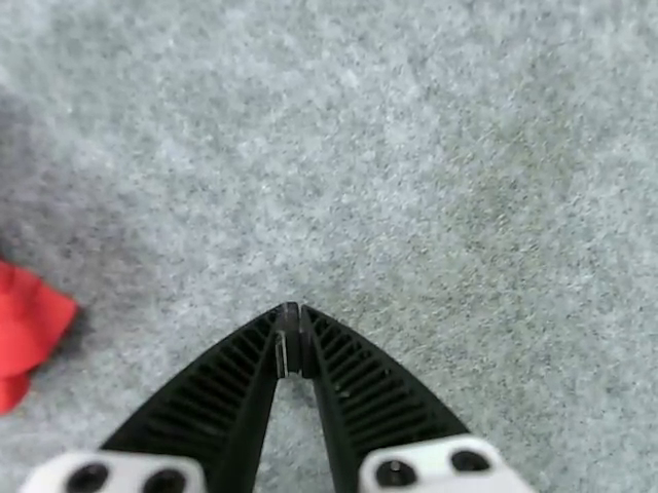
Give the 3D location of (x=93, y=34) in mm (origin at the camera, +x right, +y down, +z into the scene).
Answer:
(-65, -60, 137)

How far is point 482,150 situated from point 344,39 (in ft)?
0.201

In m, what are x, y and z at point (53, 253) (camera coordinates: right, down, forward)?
(-0.082, 0.004, 0.147)

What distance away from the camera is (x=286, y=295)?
162 mm

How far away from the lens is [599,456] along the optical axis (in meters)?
0.192

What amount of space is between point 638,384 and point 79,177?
0.726 feet

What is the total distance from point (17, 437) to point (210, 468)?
11.8 cm

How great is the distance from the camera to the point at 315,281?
163 mm

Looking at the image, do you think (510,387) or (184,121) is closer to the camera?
(184,121)

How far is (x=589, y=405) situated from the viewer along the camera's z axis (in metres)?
0.187

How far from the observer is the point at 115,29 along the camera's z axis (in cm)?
13.8

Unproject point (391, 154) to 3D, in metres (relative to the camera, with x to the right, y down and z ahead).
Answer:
(0.025, -0.029, 0.160)

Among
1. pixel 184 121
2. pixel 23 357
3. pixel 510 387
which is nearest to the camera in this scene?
pixel 23 357

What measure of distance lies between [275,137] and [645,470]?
0.207m

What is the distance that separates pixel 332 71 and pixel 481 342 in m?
0.112

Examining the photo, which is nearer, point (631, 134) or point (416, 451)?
point (416, 451)

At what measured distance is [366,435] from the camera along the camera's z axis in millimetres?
81

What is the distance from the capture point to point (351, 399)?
0.091 m

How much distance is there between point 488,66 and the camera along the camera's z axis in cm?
16.1

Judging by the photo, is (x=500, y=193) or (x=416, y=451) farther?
(x=500, y=193)

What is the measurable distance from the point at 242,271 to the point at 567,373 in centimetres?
13.2

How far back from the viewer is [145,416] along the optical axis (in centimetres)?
8.6

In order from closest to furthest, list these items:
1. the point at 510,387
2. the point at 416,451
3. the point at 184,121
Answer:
1. the point at 416,451
2. the point at 184,121
3. the point at 510,387
